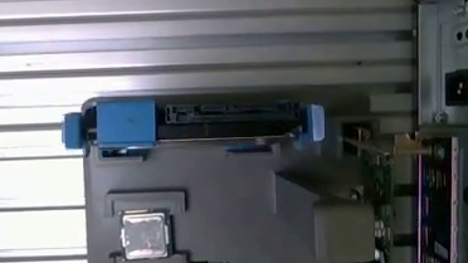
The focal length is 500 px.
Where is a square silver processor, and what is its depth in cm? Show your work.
Position in the image: (144, 228)
Endpoints: (121, 235), (169, 235)
Size in pixels = 169 − 121 = 48 px
Actual size ≈ 3.5 cm
Depth = focal length × actual size ÷ size in pixels = 500 × 3.5 ÷ 48 = 36.5 cm
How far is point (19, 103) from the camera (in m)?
0.38
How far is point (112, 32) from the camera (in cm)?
37.4
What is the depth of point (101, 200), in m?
0.37
